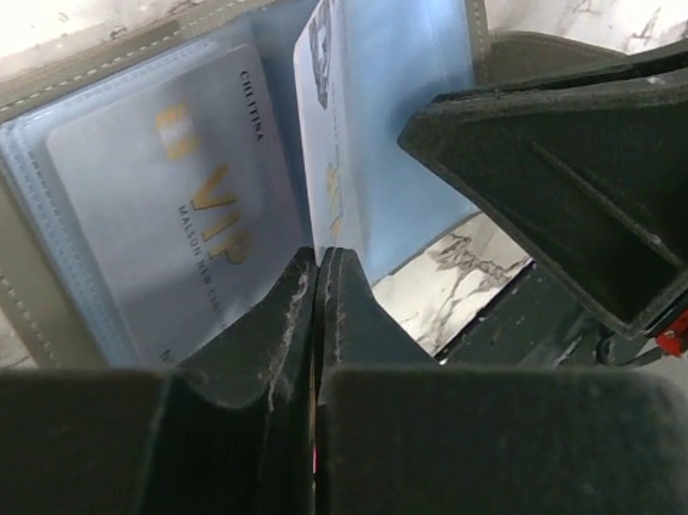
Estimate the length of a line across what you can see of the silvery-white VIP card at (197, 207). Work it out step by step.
Physical size ≈ 5.3 cm
Edges: (92, 252), (286, 170)
Apparent size = √((286 − 92)² + (252 − 170)²) = 211 px
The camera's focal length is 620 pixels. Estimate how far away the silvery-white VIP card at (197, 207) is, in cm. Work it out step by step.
Depth = focal length × physical size ÷ apparent size = 620 × 5.3 ÷ 211 = 15.6 cm
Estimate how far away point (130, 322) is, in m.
0.148
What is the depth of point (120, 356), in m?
0.149
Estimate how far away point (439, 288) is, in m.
0.235
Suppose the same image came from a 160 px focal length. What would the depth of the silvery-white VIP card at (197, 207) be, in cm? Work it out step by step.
Depth = focal length × physical size ÷ apparent size = 160 × 5.3 ÷ 211 = 4.0 cm
